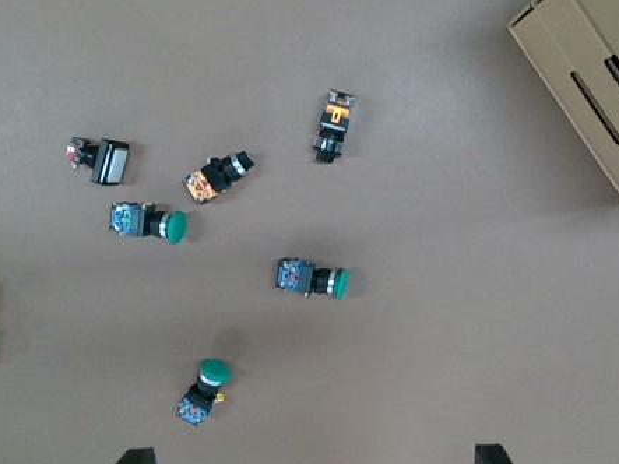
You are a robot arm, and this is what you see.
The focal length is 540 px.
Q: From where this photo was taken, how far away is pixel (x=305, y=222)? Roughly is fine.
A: approximately 25 in
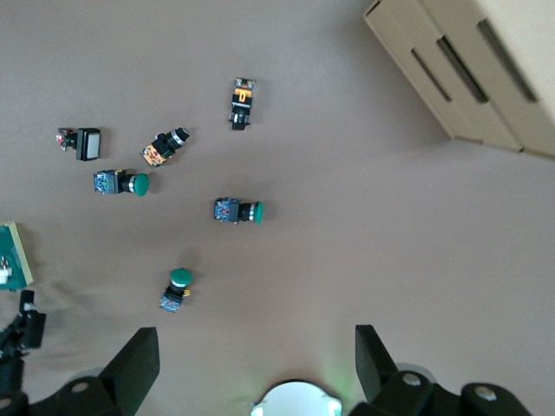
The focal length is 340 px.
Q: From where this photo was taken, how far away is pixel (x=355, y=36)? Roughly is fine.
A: approximately 19 in
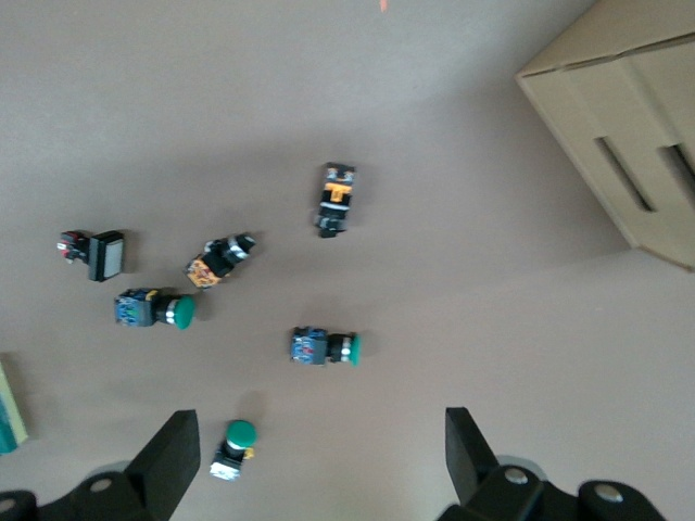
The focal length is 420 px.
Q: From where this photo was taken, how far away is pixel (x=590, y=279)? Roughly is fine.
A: approximately 19 in
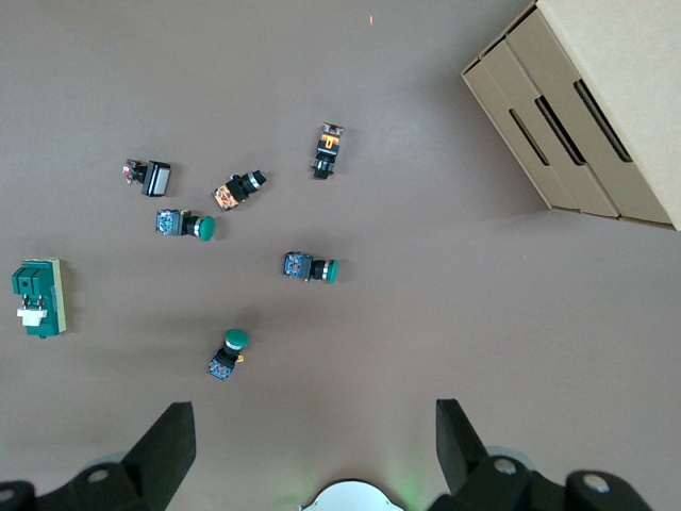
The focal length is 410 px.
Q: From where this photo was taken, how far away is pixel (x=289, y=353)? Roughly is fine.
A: approximately 26 in
